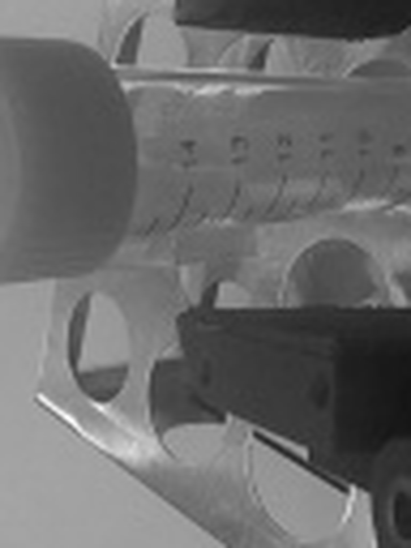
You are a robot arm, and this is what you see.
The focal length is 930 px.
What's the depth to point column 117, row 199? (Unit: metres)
0.076
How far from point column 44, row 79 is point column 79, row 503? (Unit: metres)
0.236
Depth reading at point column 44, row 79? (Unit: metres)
0.073
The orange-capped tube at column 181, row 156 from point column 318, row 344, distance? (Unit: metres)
0.019
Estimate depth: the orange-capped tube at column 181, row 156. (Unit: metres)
0.076
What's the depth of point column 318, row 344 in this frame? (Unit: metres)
0.074
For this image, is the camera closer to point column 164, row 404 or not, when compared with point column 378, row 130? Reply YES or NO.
NO.
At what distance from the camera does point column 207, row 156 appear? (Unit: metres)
0.077
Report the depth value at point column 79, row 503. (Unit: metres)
0.292
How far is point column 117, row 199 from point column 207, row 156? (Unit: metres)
0.008
